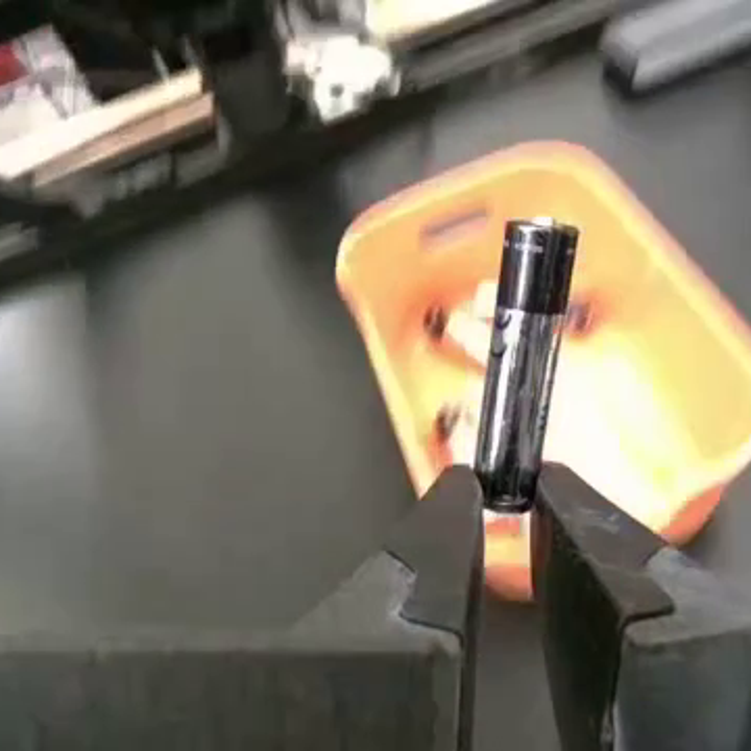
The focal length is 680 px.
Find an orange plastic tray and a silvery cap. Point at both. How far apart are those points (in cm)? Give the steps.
Orange plastic tray: at (701, 345), depth ≈ 22.3 cm
Silvery cap: at (524, 364), depth ≈ 10.4 cm
Difference across the image ≈ 7.7 cm
Depth difference = 22.3 − 10.4 = 11.9 cm
Straight-line distance = √(difference across the image² + depth difference²) = √(7.7² + 11.9²) = 14.2 cm
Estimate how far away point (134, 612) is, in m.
0.267
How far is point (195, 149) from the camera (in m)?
0.461
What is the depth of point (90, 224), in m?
0.438
